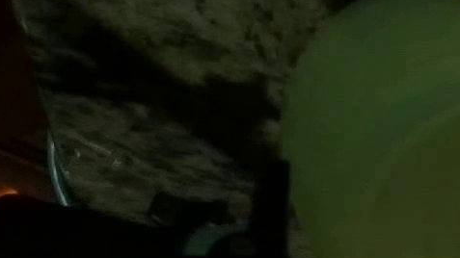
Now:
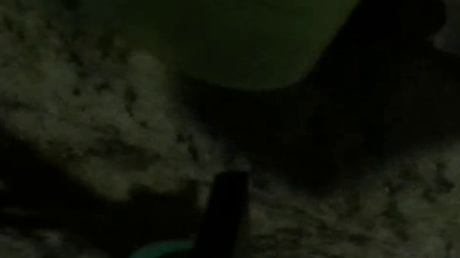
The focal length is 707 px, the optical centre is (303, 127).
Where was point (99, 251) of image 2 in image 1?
[181, 125]
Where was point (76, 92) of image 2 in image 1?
out of view
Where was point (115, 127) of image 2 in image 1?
[187, 22]
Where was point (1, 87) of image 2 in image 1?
out of view
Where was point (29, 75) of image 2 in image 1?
out of view
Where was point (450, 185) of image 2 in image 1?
out of view
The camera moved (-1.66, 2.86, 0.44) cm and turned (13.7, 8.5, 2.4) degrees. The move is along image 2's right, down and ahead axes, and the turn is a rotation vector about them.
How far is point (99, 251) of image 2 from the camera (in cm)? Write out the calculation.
In image 1: (181, 125)
Lens distortion: small
Without the rotation = (181, 125) rotated by (-13.7, -8.5, -2.4) degrees = (67, 309)
Disparity in y = 309 - 251 = 58 px
Pixels from centre = 309 - 127 = 182 px
Depth = (focal length * move down - pixels from centre * move ahead) / disparity = (707 * 2.86 - 182 * 0.44) / 58 = (2022.02 - 80.08) / 58 = 1941.94 / 58 = 33.5 cm
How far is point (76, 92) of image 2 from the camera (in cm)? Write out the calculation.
In image 1: out of view, so can't triangulate
Depth by eye ≈ 27.0 cm
